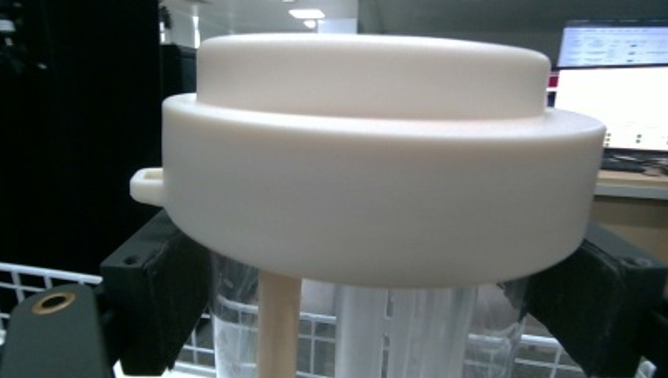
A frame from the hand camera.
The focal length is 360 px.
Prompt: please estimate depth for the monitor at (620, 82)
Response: 156.0 centimetres.

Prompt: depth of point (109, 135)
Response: 120.6 centimetres.

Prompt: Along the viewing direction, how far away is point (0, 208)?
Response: 107.5 centimetres.

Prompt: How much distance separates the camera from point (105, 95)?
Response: 117.8 centimetres.

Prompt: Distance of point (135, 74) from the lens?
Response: 121.1 centimetres.

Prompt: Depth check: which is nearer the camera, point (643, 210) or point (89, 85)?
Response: Point (89, 85).

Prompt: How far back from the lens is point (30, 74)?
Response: 104.6 centimetres.

